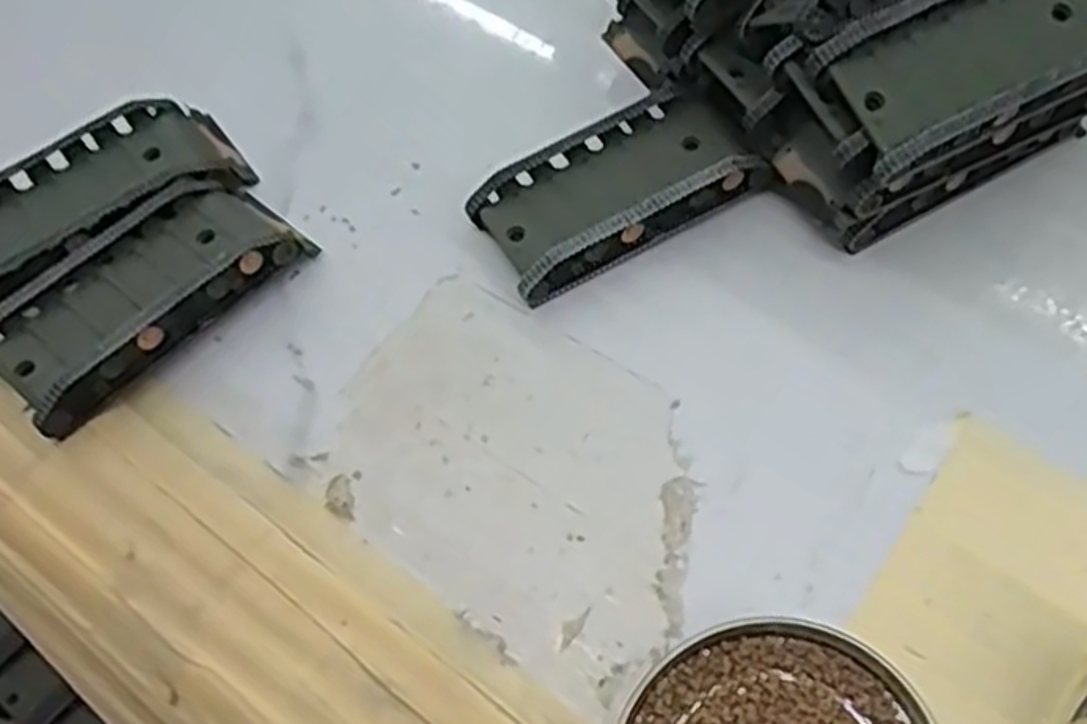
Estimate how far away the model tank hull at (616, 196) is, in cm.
32.2
